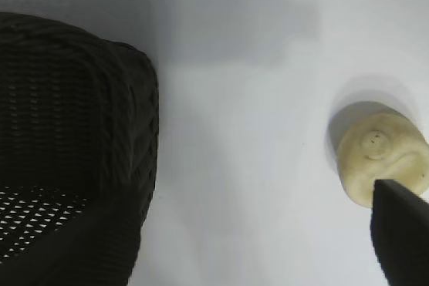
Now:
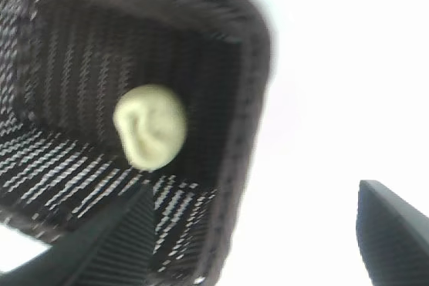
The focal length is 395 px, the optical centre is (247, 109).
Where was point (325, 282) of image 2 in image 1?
[219, 276]
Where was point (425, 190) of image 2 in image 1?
[293, 176]
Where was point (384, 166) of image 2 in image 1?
[253, 159]
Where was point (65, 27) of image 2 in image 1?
out of view
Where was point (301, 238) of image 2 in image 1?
[189, 240]
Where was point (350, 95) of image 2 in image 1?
[212, 96]
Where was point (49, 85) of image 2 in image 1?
out of view
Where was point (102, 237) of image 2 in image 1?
on the gripper
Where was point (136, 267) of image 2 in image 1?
on the gripper
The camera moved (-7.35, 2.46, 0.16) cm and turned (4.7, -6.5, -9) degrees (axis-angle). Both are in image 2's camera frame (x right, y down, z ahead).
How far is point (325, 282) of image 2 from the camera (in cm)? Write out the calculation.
In image 1: (219, 276)
Lens distortion: small
Corrected for the turn = (219, 276) rotated by (-4.7, 6.5, 9) degrees = (234, 311)
Parallax in x = 234 - 325 = -91 px
Pixels from centre = 234 - 247 = -13 px
Depth = (focal length × move right - pixels from centre × move ahead) / parallax = (395 × (-7.35) - (-13) × 0.16) / (-91) = (-2903.25 - (-2.08)) / (-91) = -2901.17 / (-91) = 31.9 cm
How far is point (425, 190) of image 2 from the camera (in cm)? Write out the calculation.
In image 1: (293, 176)
Lens distortion: small
Corrected for the turn = (293, 176) rotated by (-4.7, 6.5, 9) degrees = (326, 222)
Parallax in x = 326 - 425 = -99 px
Pixels from centre = 326 - 247 = 79 px
Depth = (focal length × move right - pixels from centre × move ahead) / parallax = (395 × (-7.35) - 79 × 0.16) / (-99) = (-2903.25 - 12.64) / (-99) = -2915.89 / (-99) = 29.5 cm
